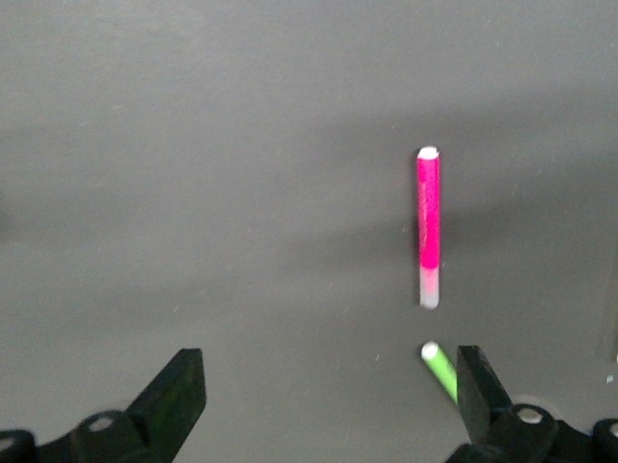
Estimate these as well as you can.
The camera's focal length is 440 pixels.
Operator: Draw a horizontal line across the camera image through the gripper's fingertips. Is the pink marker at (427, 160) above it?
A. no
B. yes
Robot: B
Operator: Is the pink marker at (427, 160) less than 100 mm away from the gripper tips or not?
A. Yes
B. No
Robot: B
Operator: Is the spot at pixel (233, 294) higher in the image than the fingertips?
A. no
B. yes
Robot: B
